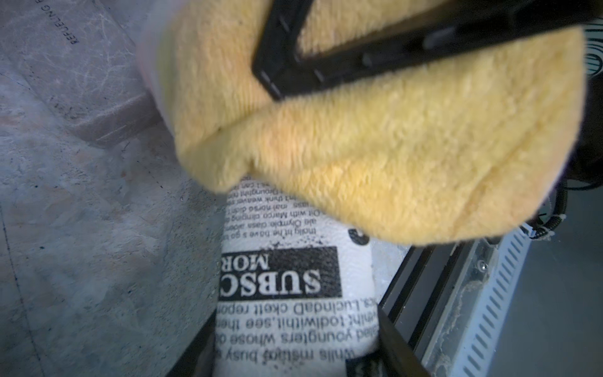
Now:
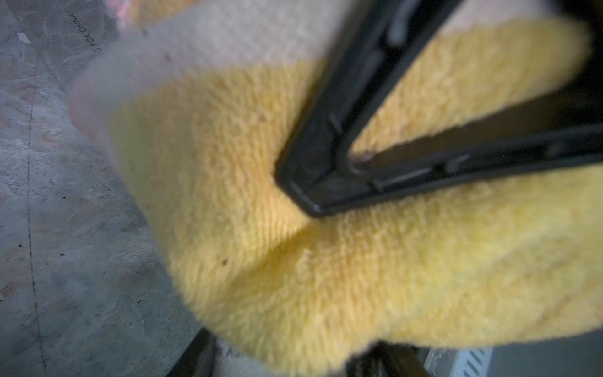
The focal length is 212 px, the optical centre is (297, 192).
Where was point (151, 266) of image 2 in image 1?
[139, 255]
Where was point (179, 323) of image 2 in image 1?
[174, 312]
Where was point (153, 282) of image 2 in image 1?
[143, 271]
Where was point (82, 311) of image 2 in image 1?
[71, 304]
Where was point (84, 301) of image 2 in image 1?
[72, 293]
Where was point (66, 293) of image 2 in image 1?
[52, 287]
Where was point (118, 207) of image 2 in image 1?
[97, 193]
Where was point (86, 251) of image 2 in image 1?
[68, 242]
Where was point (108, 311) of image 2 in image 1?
[98, 302]
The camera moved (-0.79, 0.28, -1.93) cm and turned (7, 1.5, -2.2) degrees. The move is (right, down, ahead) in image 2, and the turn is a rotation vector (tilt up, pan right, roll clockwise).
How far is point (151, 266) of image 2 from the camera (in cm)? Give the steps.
In image 1: (139, 255)
Lens distortion: small
Corrected for the turn = (139, 255) rotated by (-7, -1.5, 2.2) degrees = (120, 279)
Shift in x = 120 - 151 = -31 px
Pixels from centre = 120 - 297 = -177 px
Depth = (focal length × move right - pixels from centre × move ahead) / shift = (212 × (-0.79) - (-177) × (-1.93)) / (-31) = (-167.48 - 341.61) / (-31) = -509.09 / (-31) = 16.4 cm
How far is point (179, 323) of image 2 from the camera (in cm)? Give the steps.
In image 1: (174, 312)
Lens distortion: small, but non-square pixels can throw off triangulation
Depth ≈ 15.8 cm
